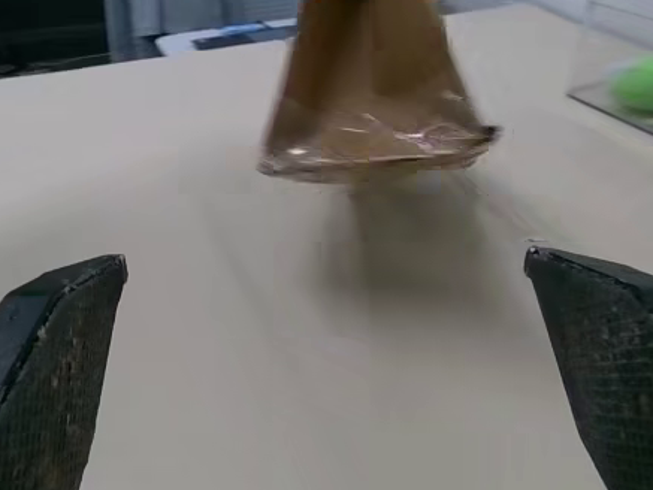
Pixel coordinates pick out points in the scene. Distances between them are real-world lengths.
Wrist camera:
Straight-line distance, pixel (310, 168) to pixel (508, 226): 0.167 metres.
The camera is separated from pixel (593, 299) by 0.087 metres.
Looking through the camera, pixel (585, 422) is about 0.090 metres away.
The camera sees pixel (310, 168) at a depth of 0.314 metres.
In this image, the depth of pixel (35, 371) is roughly 0.064 metres.
